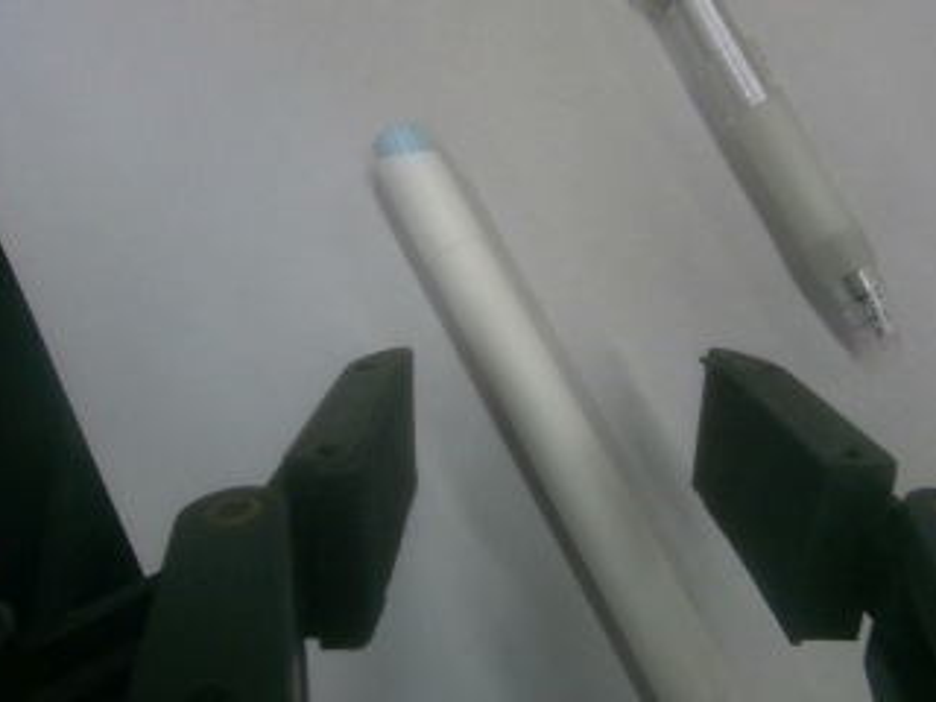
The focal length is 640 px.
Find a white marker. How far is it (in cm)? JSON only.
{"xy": [525, 396], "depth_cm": 12.1}
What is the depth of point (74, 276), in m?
0.131
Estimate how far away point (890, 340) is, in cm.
12.3
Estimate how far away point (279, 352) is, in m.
0.128
